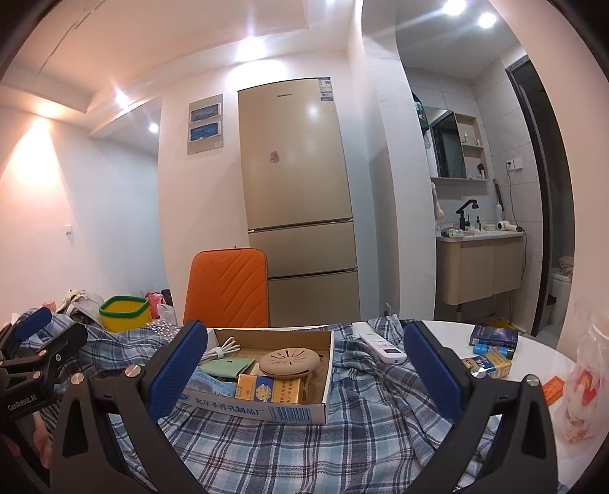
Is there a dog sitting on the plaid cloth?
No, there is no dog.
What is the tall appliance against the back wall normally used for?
It is a refrigerator, used to keep food and drinks cold.
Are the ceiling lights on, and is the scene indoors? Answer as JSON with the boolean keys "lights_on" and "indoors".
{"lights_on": true, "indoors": true}
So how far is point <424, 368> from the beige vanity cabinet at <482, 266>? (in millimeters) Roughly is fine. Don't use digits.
One thousand five hundred thirty millimetres.
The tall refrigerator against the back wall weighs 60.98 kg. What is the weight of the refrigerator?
60.98 kg
